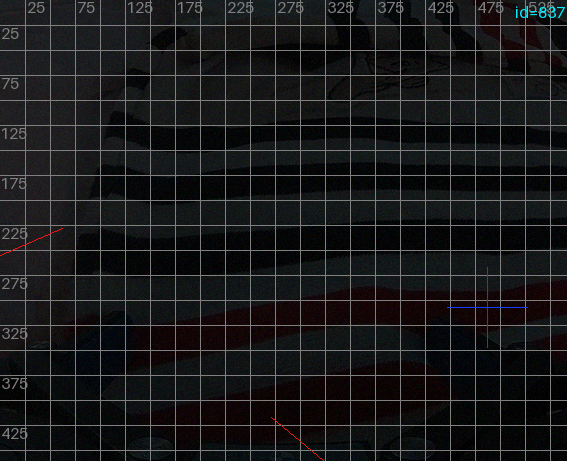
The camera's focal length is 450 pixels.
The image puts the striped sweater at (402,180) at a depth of 191 mm.
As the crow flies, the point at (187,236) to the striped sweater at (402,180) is 95 mm.
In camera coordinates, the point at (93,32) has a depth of 282 mm.
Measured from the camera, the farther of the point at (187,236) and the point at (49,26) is the point at (49,26).
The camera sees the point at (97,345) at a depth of 113 mm.
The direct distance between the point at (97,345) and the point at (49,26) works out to 290 mm.
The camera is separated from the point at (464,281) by 159 mm.
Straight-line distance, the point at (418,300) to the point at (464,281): 22 mm.
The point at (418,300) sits 152 mm from the camera.
